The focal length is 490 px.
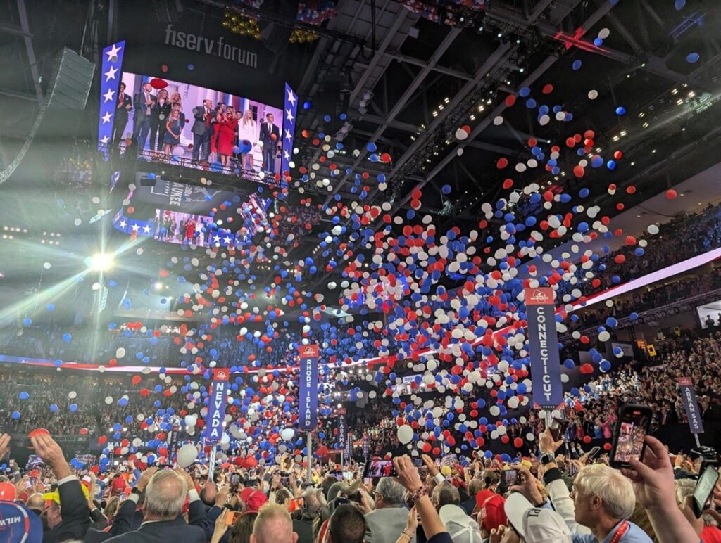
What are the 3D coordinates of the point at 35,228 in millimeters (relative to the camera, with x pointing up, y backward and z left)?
(930, -10477, 6981)

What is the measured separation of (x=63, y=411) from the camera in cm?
1891

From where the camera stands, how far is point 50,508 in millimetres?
3270

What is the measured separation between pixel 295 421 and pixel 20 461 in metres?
9.01

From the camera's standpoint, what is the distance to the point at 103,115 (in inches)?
309

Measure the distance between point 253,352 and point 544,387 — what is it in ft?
62.3

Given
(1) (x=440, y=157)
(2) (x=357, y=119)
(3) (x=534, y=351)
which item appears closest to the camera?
(3) (x=534, y=351)

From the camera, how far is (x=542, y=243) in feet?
47.4

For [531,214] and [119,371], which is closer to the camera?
[531,214]

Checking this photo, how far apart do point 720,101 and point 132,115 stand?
1034cm

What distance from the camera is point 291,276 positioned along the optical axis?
1872cm

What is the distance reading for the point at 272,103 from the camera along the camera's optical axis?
927 cm

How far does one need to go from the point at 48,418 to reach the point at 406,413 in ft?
44.6

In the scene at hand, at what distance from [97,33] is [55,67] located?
210 cm

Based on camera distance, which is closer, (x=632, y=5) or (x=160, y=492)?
(x=160, y=492)

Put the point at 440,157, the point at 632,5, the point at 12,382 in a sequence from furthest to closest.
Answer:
the point at 12,382, the point at 440,157, the point at 632,5

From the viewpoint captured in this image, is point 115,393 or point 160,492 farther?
point 115,393

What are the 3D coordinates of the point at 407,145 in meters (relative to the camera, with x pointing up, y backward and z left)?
(2.94, -11.41, -1.10)

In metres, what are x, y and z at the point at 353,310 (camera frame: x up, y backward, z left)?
(-1.71, -21.38, 0.29)

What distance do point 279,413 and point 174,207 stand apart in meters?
10.3

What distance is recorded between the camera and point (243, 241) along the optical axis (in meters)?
12.6

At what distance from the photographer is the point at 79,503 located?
89.9 inches

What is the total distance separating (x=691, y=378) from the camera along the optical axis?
388 inches
